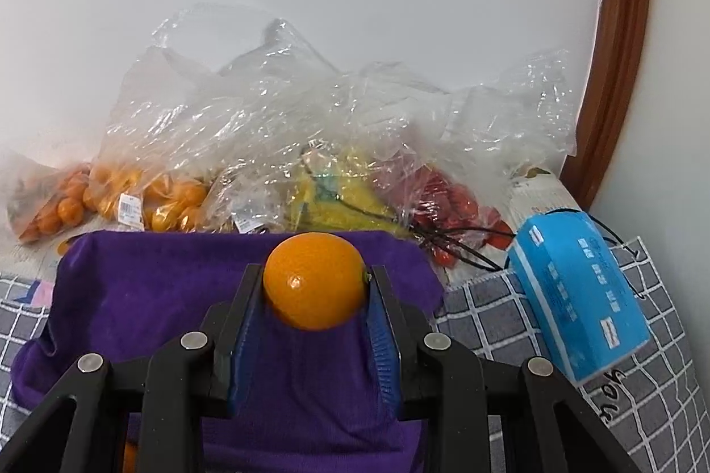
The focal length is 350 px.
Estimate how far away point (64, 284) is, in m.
0.28
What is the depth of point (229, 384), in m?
0.07
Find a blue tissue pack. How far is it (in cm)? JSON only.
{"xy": [588, 313], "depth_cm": 19.5}
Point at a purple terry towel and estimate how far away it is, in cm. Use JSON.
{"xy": [313, 418], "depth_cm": 21.9}
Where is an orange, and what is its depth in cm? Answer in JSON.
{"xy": [313, 280], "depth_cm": 10.2}
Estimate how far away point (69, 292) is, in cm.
28.0
